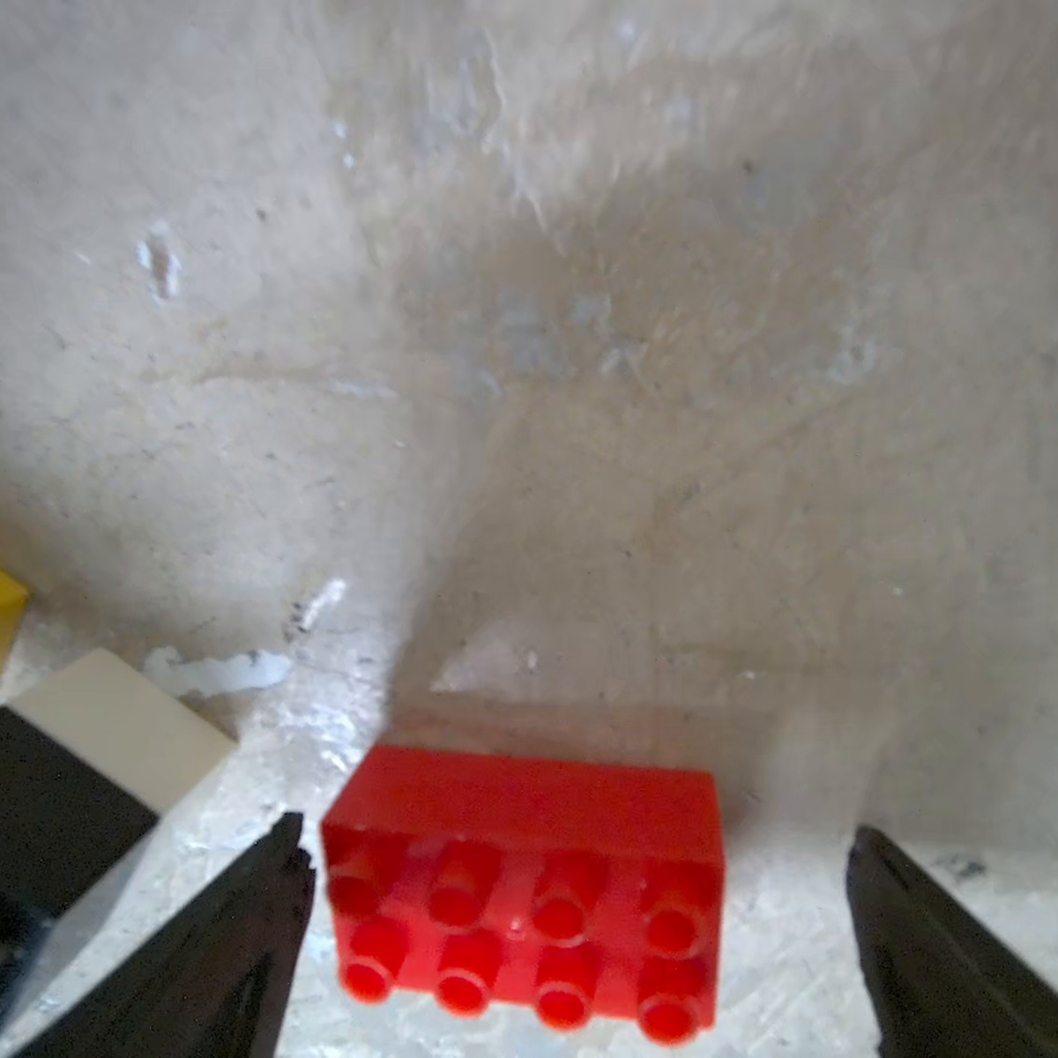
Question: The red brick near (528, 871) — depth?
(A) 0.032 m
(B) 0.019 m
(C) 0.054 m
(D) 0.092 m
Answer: (D)

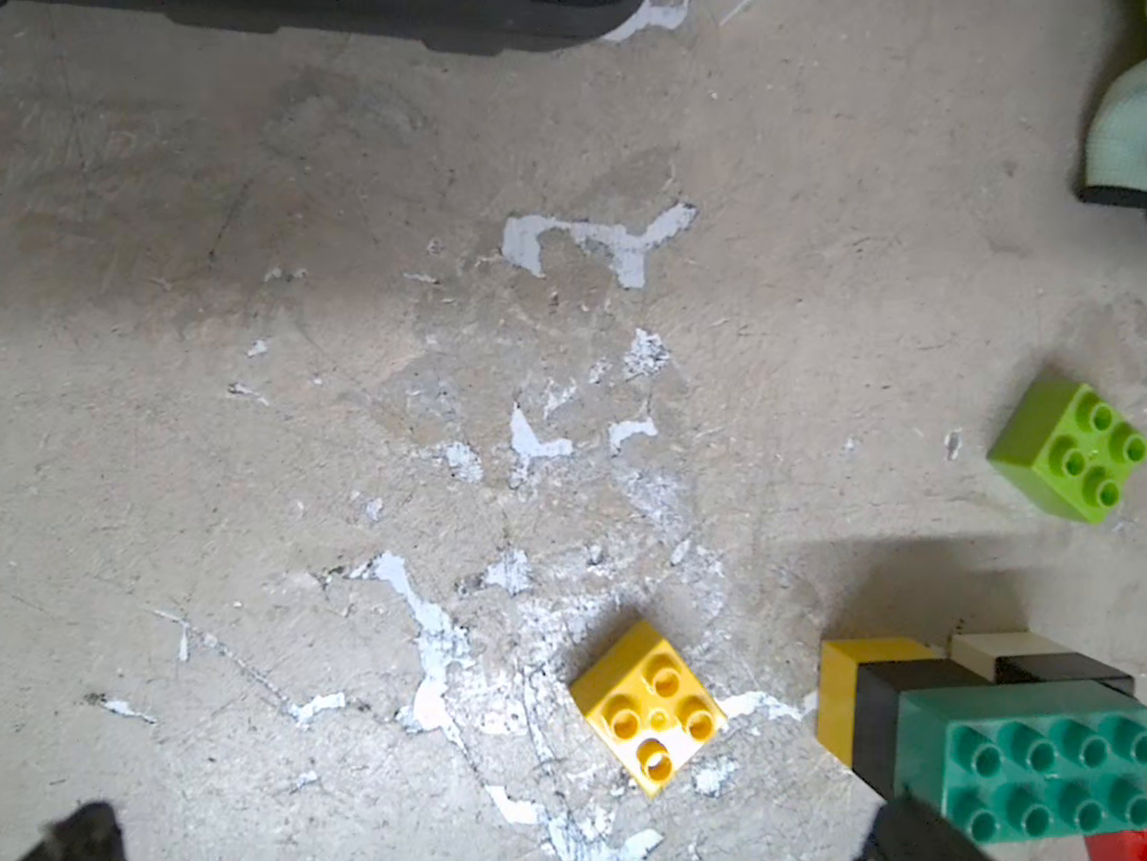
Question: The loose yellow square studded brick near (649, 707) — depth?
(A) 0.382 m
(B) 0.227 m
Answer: (B)

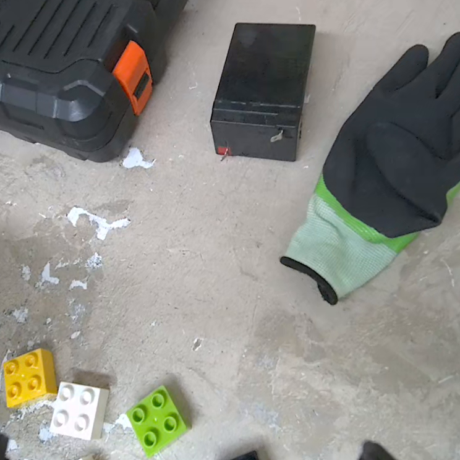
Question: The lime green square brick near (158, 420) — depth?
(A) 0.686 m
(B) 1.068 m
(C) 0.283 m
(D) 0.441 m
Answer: (C)

